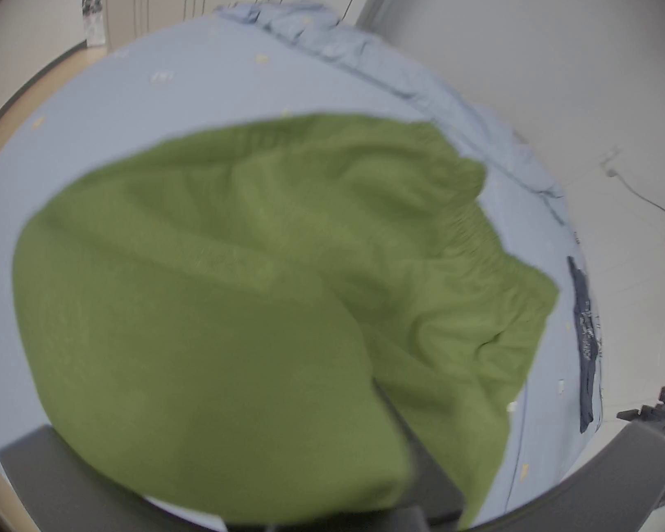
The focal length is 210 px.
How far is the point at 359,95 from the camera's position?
1.122 ft

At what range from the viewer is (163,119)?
0.599 ft

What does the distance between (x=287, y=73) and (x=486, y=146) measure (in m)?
0.576

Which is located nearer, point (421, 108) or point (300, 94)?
point (300, 94)

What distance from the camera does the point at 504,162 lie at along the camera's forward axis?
50.2cm

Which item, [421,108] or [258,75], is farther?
[421,108]

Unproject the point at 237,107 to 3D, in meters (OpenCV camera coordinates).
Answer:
(-0.128, -0.211, 0.227)

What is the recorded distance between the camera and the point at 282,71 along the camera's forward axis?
0.296 meters

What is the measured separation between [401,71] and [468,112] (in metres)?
0.240

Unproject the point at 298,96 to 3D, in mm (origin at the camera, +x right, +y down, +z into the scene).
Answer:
(-56, -268, 276)

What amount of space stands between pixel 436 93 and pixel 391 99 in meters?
0.191

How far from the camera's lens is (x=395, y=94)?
1.344 feet

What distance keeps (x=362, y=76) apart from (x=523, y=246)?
0.547 m

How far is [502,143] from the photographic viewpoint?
495 millimetres

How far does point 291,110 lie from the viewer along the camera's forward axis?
25.8 centimetres

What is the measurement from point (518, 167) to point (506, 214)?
12.87 inches

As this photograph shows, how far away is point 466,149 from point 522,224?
0.241 meters

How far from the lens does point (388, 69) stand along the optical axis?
0.400 m

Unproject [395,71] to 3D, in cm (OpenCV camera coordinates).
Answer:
(15.7, -49.7, 40.4)

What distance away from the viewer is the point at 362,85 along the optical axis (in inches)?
14.48
